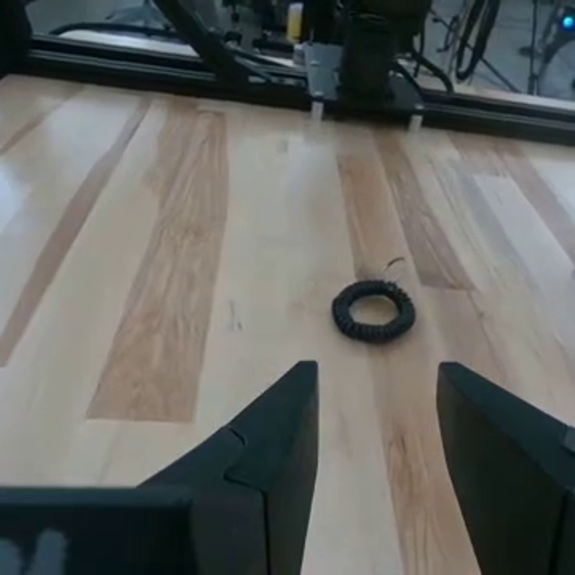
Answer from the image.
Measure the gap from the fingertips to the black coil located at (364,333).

That's about 17.9 cm.

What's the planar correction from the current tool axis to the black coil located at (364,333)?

It's 0.7 cm to the right and 6.6 cm down.

